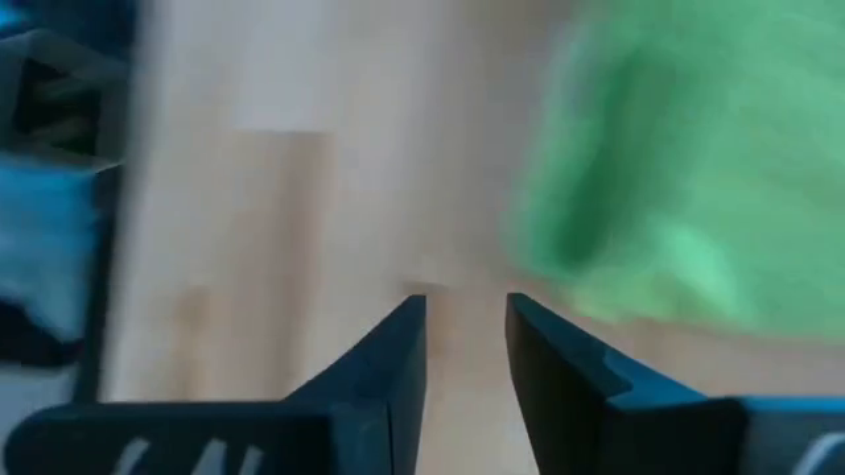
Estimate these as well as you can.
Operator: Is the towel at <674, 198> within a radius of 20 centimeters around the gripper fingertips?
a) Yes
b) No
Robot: a
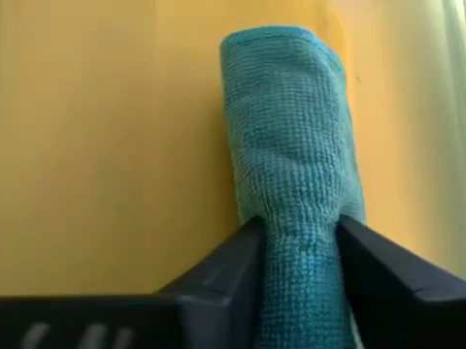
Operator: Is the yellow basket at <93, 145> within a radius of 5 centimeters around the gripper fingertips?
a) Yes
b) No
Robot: b
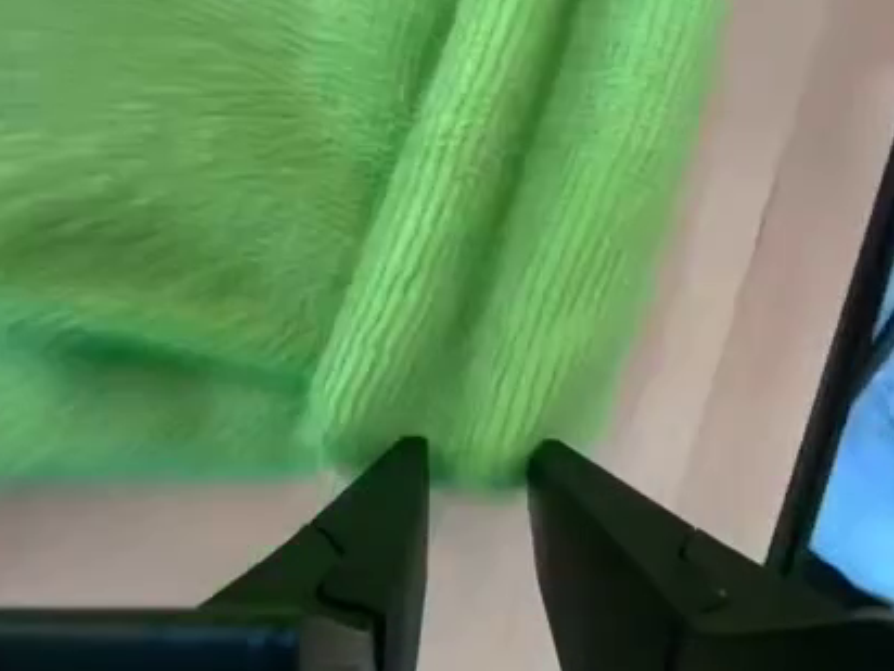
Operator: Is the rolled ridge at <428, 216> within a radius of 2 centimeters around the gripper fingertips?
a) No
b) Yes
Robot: a
